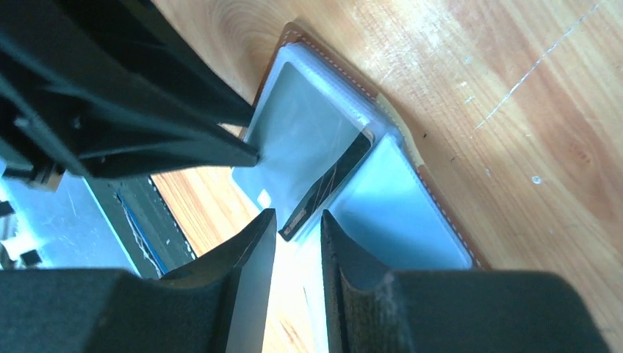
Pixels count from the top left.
Estimate, in the real 3D scene, the distance from point [578, 174] to point [126, 308]. Tell me briefly. Answer: distance from point [578, 174] to point [126, 308] is roughly 5.6 inches
Point [126, 308] vs point [233, 19]: is the first one farther from the camera? Answer yes or no. Answer: No.
Need depth of point [294, 325] from the camera. Tell me briefly. Answer: From where the picture was taken, point [294, 325] is about 9.1 inches away.
How far back from the lens is point [552, 76]? Tell me briefly. Answer: The distance from the camera to point [552, 76] is 4.3 inches.
